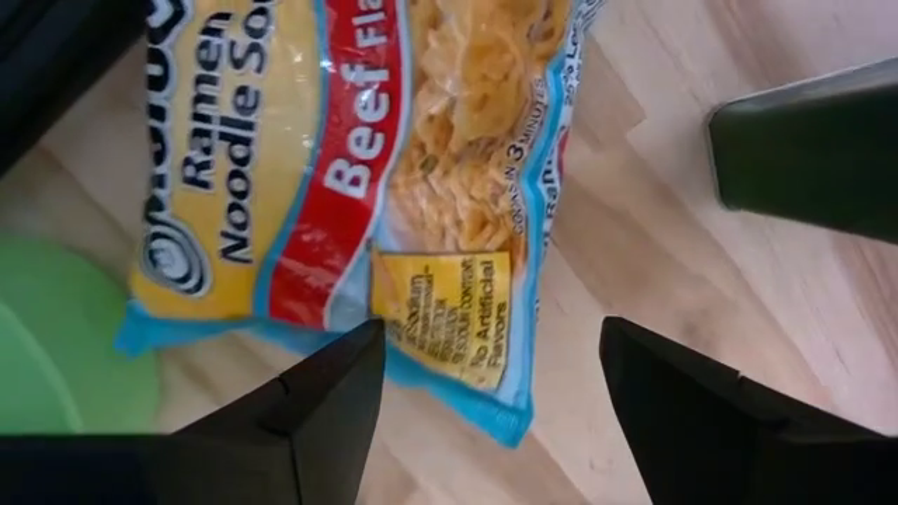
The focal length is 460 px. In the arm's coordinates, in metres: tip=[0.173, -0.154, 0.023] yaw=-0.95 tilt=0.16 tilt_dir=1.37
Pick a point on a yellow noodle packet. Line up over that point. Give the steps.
Yellow noodle packet: at (359, 118)
Spot straight below the gripper: (495, 328)
Offset right in the image ≈ -0.030 m
Offset up in the image ≈ 0.051 m
Image right, in the arm's axes = (cos(yaw), sin(yaw)) = (cos(-0.95), sin(-0.95)) = (0.582, -0.813)
Image up, in the arm's axes = (-sin(yaw), cos(yaw)) = (0.813, 0.582)
Move = offset right × image right + offset up × image up = -0.030 × (0.582, -0.813) + 0.051 × (0.813, 0.582) = (0.024, 0.054) m
New position = tip + move = (0.173, -0.154) + (0.024, 0.054) = (0.197, -0.100) m
Distance to move = √(0.024² + 0.054²) = 0.059 m
Lined up already (within 0.02 m)? 0.059 ≥ 0.02, so no
